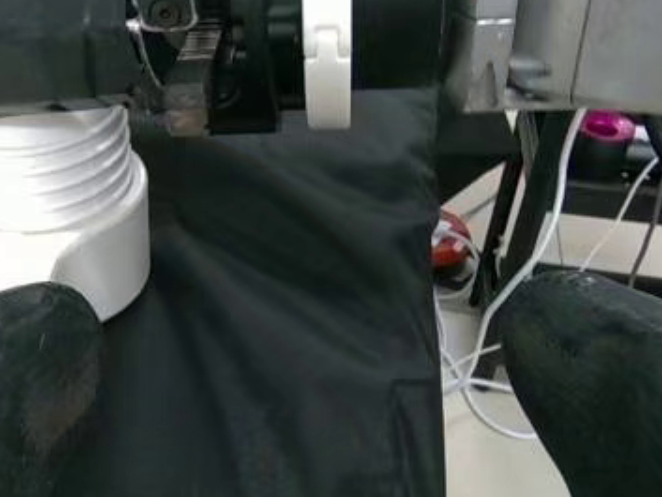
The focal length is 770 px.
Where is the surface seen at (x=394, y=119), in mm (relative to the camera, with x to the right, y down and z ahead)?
(26, -53, 320)

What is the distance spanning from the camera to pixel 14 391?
0.234ft

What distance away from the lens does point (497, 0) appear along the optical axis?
152 millimetres

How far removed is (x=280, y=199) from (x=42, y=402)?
0.651 feet

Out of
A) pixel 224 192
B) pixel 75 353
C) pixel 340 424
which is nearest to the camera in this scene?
pixel 75 353

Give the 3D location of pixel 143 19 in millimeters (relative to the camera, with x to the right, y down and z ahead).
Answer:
(-34, -42, 138)

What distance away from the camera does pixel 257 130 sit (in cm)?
16.6

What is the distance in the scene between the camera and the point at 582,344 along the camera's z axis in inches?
3.40

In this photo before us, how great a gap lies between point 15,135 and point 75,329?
0.311 ft

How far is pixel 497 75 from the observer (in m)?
0.160

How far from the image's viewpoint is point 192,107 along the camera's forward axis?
14.6cm

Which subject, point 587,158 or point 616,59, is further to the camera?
point 587,158

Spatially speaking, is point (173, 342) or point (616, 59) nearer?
point (616, 59)

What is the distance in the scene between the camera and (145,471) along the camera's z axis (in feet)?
0.600

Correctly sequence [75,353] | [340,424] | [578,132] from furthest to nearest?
[578,132] → [340,424] → [75,353]

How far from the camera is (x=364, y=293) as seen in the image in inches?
9.54

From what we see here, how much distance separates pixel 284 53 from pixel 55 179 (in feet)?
0.215

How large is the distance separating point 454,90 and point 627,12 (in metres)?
0.035

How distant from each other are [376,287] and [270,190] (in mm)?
57

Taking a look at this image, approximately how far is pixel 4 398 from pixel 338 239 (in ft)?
0.640

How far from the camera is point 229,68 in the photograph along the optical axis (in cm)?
15.2

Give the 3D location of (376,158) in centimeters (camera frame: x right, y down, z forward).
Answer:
(1.7, -3.5, 29.8)
